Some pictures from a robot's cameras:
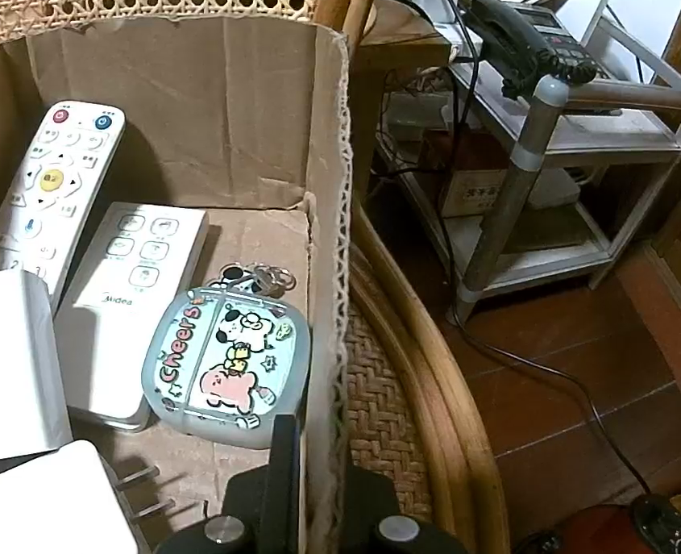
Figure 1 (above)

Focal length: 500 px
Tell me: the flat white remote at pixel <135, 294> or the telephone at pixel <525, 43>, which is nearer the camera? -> the flat white remote
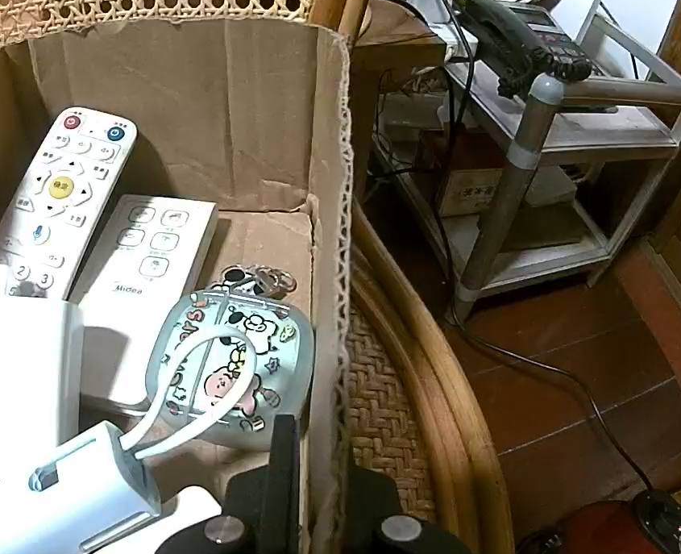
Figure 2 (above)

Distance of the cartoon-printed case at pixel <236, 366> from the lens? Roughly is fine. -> roughly 17 cm
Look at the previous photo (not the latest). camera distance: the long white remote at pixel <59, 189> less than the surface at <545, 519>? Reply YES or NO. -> YES
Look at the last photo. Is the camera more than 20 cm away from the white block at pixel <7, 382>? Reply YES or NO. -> NO
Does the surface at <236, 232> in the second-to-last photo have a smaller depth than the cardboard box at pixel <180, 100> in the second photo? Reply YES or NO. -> NO
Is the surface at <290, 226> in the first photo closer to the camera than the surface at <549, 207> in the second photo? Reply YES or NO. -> YES
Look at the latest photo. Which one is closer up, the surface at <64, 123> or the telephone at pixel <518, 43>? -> the surface at <64, 123>
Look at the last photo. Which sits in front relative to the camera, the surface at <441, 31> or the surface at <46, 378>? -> the surface at <46, 378>
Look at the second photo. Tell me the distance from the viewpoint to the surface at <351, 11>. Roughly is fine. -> roughly 22 cm
